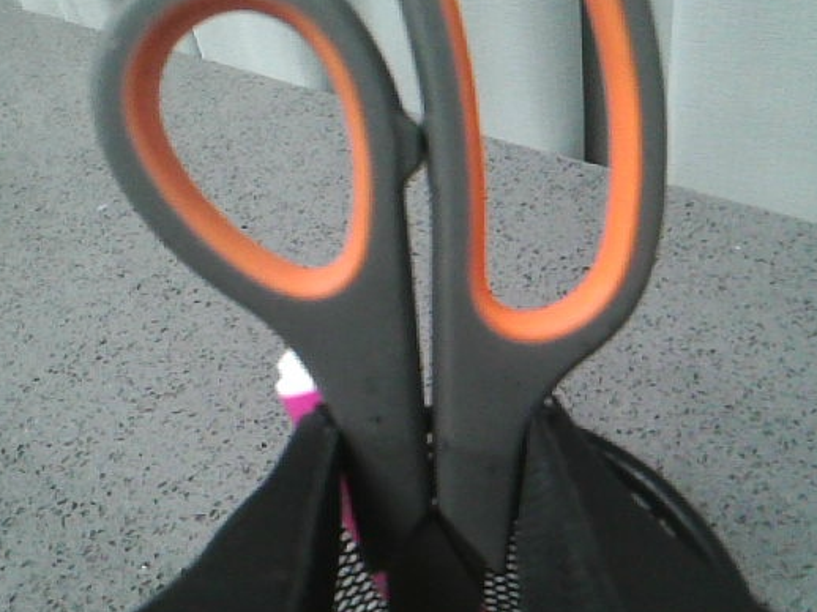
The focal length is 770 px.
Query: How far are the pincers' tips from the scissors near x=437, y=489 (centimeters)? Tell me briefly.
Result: I'd put it at 0.9 cm.
